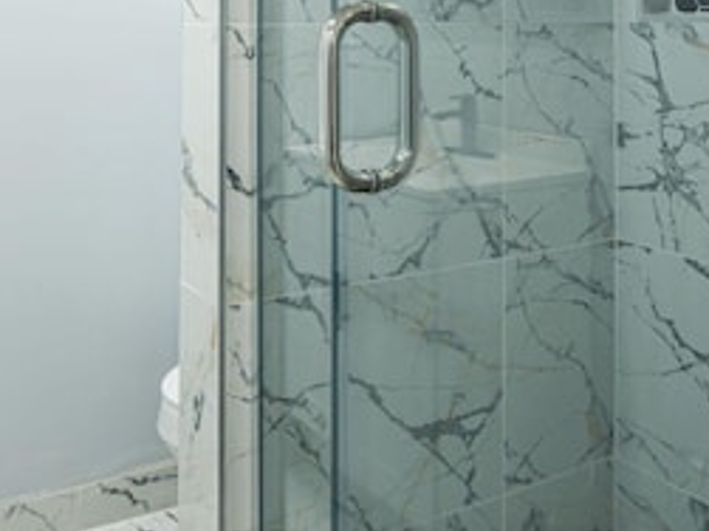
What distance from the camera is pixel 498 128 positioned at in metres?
1.48

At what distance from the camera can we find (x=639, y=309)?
6.20 ft

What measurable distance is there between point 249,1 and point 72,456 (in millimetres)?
1475

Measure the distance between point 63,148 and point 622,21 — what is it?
4.27 feet

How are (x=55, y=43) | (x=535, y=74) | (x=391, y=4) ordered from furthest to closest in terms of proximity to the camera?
(x=55, y=43) > (x=535, y=74) > (x=391, y=4)

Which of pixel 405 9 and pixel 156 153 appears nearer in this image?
pixel 405 9

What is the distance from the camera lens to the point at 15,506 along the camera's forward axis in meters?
2.32

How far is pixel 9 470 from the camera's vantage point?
2.31m

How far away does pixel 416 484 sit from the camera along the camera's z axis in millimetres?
1502

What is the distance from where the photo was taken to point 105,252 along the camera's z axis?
2.38m

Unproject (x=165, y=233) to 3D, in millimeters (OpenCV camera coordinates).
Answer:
(-500, -86, 2468)

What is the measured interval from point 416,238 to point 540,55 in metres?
0.40

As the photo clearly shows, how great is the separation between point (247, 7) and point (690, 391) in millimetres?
1092

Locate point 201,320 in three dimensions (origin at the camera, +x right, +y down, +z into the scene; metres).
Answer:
(-0.24, 0.08, 1.50)

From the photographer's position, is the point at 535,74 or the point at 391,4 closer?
the point at 391,4

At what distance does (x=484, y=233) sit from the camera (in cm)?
151

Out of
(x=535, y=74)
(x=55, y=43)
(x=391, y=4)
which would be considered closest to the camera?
(x=391, y=4)

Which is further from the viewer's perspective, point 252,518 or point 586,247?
point 586,247

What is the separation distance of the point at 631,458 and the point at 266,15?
1118mm

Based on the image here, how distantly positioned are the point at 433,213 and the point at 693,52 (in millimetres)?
687

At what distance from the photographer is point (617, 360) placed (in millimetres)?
1904

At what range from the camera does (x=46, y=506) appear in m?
2.37

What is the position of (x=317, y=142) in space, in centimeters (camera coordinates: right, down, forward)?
(-5, -17, 132)
